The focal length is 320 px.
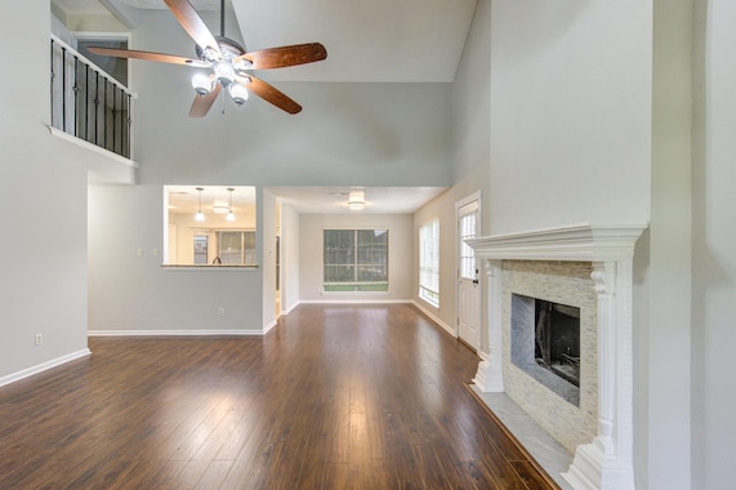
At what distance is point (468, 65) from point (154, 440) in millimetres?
5250

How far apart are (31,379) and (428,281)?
6.28 meters

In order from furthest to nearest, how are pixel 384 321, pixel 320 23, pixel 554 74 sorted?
pixel 384 321
pixel 320 23
pixel 554 74

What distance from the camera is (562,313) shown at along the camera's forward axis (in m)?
2.37

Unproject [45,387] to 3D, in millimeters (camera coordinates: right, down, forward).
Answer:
(-3094, 1369, 2855)

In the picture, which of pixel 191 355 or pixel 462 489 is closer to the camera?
pixel 462 489

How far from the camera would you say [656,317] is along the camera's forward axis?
1515mm

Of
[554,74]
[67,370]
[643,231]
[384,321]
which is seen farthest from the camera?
[384,321]

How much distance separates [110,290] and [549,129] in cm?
608

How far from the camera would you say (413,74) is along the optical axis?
5.05 metres

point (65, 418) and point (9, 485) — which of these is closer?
point (9, 485)

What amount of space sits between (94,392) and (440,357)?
3.59m

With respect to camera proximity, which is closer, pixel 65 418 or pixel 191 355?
pixel 65 418

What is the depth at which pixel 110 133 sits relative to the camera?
5.14 metres

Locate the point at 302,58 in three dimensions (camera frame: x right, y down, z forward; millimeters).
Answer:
(-551, -1525, 2644)

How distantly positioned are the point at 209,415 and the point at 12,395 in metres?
1.99

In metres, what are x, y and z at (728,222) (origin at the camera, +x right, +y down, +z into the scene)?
(1.49, -0.09, 1.39)

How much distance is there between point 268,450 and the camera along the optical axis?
6.45 feet

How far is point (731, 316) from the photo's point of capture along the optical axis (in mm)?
1381

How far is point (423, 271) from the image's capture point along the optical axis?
24.6 feet

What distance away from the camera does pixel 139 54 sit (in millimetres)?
2676

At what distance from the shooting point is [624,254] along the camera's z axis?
158cm

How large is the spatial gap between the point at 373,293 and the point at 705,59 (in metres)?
7.43
